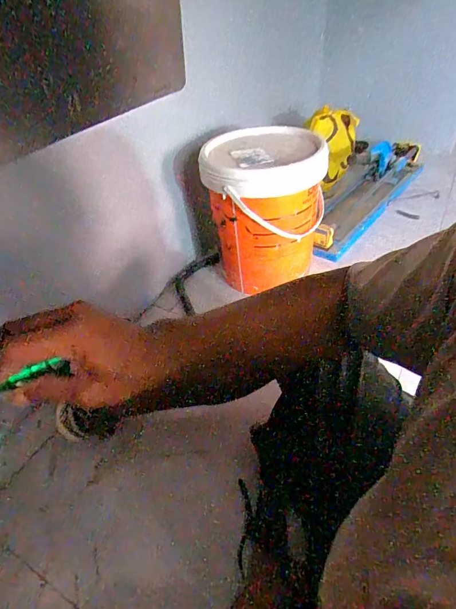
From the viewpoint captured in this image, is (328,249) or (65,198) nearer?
(65,198)

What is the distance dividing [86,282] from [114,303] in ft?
0.38

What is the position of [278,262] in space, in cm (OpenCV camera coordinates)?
(12.8, -10.6, 96.2)

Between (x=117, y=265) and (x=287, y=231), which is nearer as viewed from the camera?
(x=287, y=231)

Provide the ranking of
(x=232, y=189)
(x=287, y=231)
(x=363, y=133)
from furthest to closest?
(x=363, y=133)
(x=287, y=231)
(x=232, y=189)

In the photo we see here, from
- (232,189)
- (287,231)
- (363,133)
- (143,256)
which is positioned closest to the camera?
(232,189)

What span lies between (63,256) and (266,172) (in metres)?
0.60

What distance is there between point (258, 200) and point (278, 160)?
11.7 centimetres

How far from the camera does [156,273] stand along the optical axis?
3.709 ft

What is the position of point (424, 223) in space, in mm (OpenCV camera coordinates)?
(661, -273, 1264)

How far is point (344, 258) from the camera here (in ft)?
3.75

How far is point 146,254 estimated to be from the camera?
1.08m

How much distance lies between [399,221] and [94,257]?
3.249ft

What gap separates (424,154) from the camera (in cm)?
158.2

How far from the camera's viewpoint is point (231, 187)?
0.83 metres

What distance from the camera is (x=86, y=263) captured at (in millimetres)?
1058

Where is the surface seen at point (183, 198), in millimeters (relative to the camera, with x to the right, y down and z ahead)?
(-111, -262, 925)

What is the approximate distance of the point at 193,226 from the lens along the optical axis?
1.00m

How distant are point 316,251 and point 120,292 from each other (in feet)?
2.01

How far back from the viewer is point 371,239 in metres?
1.21

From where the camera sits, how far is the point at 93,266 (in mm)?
1072

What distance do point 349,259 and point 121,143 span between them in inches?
28.39

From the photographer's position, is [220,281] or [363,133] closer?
[220,281]
